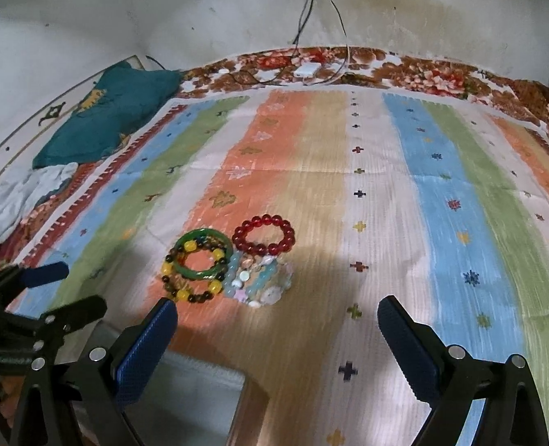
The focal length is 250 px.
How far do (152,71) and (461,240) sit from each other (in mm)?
1179

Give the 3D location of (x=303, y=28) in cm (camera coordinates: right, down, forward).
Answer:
(11.0, -79.2, 79.2)

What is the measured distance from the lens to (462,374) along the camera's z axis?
0.048 m

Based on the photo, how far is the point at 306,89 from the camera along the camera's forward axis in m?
0.663

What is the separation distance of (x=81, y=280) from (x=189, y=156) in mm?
310

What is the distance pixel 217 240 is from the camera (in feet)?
0.997

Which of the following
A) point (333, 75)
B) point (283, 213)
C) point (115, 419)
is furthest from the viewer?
point (333, 75)

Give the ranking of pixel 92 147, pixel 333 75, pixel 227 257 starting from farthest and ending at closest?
1. pixel 333 75
2. pixel 92 147
3. pixel 227 257

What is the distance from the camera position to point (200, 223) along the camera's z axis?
33.4 cm

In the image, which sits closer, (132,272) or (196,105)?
(132,272)

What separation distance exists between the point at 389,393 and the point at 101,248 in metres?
0.417

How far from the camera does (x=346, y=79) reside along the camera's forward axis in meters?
0.685

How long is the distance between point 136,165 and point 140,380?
0.549 metres

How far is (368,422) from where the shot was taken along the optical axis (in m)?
0.138

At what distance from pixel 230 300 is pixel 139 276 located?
0.131 metres

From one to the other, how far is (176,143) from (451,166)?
1.868 ft

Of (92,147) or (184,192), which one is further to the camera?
(92,147)

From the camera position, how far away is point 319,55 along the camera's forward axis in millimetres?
828

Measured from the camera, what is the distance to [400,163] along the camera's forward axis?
36.3 centimetres

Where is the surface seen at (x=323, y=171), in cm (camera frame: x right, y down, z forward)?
(7.4, -7.9, 37.5)

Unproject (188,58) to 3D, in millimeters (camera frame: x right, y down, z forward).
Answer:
(-424, -808, 988)

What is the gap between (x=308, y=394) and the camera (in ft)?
0.544

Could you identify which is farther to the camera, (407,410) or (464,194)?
(464,194)
